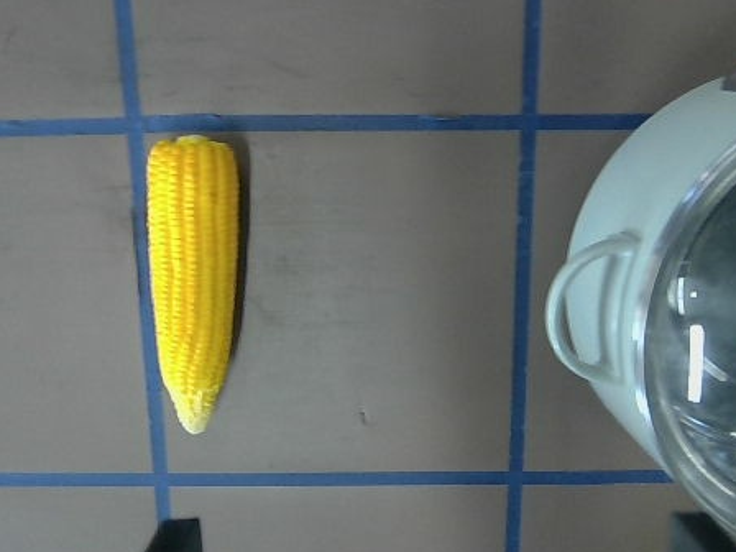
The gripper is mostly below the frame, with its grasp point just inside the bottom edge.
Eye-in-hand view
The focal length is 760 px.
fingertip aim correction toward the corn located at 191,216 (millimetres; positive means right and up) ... (-114, +54)
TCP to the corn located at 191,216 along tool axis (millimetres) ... 279
